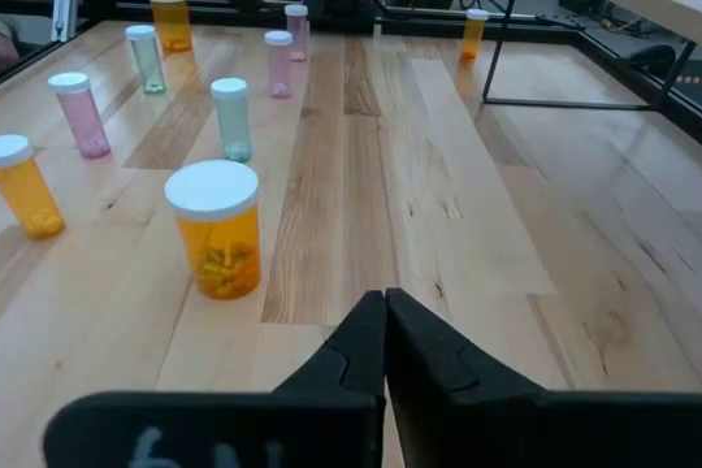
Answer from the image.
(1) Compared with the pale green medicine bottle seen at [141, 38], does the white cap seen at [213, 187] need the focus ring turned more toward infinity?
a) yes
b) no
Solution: b
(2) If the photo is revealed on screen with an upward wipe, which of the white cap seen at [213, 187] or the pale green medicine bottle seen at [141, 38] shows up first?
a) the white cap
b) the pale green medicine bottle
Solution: a
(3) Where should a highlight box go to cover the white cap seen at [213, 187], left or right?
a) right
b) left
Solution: b
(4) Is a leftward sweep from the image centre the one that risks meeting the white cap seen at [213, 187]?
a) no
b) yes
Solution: b
